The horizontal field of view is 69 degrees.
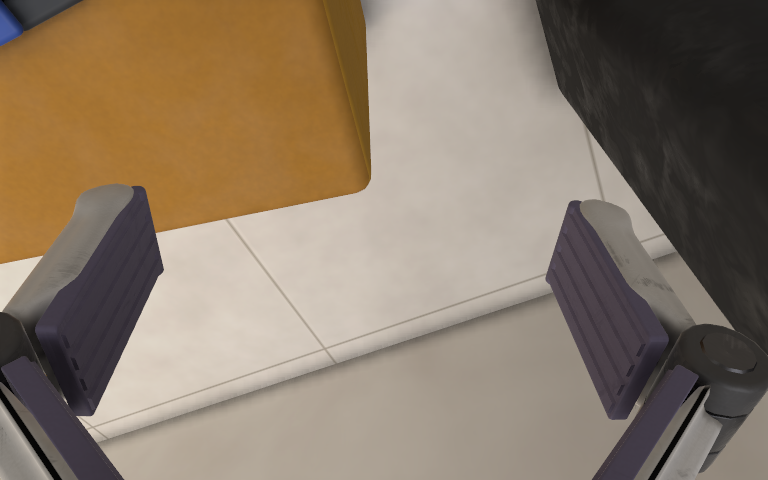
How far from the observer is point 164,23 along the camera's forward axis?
357mm

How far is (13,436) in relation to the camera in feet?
0.265

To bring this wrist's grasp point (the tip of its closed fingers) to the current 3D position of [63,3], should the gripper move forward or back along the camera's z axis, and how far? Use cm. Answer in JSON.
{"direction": "forward", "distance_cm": 20.2}

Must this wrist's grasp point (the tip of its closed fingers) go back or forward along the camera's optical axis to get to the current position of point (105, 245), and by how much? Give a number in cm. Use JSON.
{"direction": "back", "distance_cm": 2.8}

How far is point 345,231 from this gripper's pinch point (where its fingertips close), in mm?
847

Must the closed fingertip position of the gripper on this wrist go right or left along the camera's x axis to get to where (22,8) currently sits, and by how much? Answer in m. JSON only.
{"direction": "left", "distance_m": 0.213}

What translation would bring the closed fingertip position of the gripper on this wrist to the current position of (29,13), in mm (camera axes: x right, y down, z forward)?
(-210, -136, 205)

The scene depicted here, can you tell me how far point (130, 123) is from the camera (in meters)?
0.397

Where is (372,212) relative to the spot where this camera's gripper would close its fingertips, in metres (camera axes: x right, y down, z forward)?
(-0.014, -0.045, 0.823)

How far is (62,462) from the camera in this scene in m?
0.073

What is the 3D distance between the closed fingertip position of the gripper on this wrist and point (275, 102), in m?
0.281

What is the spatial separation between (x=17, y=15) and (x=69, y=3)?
34mm

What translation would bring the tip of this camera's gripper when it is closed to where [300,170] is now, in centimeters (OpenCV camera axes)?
(-5.8, -5.1, 28.9)

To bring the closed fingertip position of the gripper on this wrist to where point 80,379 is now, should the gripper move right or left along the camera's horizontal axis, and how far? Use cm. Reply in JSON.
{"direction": "left", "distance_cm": 4.8}

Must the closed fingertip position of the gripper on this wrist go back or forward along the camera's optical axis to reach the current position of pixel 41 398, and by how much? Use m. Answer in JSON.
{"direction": "back", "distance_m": 0.056}

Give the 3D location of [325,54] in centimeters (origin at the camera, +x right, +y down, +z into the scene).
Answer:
(-3.9, -12.4, 37.4)

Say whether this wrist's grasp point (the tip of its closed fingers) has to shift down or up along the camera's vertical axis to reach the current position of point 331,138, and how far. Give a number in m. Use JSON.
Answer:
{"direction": "up", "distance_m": 0.072}

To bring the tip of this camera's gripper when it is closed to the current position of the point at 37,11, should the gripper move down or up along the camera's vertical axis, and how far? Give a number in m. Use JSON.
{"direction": "up", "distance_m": 0.137}
